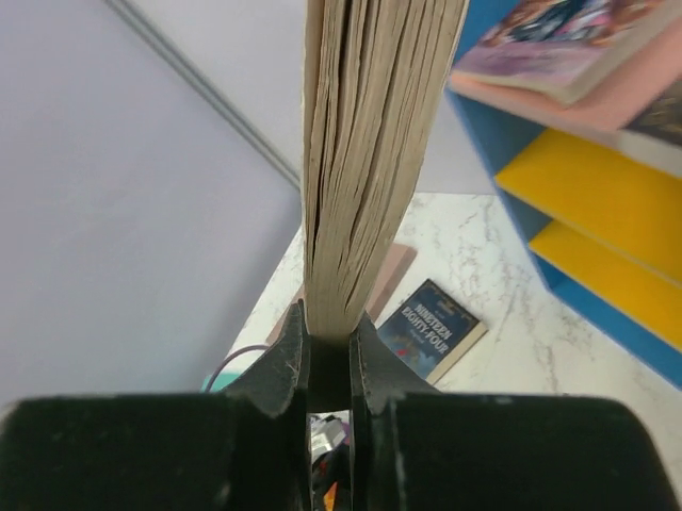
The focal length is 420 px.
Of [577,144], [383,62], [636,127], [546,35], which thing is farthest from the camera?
[577,144]

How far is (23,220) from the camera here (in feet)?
2.368

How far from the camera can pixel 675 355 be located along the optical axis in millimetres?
487

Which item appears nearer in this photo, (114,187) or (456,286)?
(456,286)

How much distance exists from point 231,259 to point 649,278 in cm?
83.4

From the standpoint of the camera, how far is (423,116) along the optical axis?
8.9cm

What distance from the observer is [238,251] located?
103.0cm

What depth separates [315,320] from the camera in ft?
0.382

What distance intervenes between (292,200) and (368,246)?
1037 millimetres

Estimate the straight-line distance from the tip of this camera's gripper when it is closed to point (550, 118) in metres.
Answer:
0.212

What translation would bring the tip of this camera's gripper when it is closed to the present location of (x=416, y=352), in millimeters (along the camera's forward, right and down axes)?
(524, 126, 135)

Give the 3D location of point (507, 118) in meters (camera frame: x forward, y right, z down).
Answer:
(0.405, 0.165, -0.135)

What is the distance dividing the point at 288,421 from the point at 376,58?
69 mm

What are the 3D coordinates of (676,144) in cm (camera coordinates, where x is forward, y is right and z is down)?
(18.7, 15.3, -5.1)

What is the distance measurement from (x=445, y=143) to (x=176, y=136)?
21.91 inches

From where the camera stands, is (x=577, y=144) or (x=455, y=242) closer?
(x=577, y=144)

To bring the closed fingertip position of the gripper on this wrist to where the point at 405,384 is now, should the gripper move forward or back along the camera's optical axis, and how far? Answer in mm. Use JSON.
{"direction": "back", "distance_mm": 68}

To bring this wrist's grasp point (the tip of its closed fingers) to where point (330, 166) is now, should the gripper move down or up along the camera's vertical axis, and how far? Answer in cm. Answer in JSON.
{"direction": "up", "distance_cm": 4.1}

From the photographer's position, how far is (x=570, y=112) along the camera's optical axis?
0.253 meters

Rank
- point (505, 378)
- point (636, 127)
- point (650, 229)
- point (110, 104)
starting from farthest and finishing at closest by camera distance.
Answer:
point (110, 104), point (505, 378), point (650, 229), point (636, 127)

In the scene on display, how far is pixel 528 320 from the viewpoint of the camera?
619 mm

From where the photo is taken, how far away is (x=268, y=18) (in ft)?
2.137

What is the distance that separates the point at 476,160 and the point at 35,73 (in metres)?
0.769

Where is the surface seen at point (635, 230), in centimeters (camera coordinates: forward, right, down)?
(32.4, 23.3, -2.1)

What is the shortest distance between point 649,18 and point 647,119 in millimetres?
85

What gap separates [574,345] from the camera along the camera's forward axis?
1.852ft

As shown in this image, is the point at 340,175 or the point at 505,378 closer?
the point at 340,175
